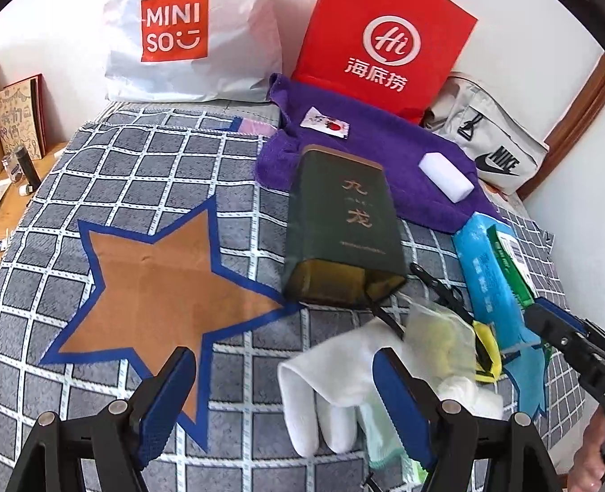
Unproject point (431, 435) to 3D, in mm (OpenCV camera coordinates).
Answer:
(38, 52, 58)

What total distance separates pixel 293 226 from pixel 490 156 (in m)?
0.469

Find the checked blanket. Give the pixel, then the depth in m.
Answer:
(119, 177), 0.225 m

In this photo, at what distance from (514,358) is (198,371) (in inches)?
13.81

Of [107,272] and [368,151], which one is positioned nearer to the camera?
[107,272]

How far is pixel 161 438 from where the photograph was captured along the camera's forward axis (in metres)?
0.061

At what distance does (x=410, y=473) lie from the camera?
5.57 inches

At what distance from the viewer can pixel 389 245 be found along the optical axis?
185 mm

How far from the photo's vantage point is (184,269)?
193 mm

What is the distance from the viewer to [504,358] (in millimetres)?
241

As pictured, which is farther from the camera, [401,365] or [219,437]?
[219,437]

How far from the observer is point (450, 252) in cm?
30.5

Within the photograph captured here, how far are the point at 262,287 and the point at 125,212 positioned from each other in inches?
5.48

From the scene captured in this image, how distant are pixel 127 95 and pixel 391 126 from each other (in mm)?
406

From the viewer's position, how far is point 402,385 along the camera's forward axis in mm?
80

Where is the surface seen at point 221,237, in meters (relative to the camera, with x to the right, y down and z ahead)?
(-0.066, -0.008, 0.219)

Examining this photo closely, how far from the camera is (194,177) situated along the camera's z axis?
249 millimetres

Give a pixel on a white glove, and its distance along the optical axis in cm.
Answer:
(332, 393), 14.8 cm

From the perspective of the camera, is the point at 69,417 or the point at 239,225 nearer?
the point at 69,417
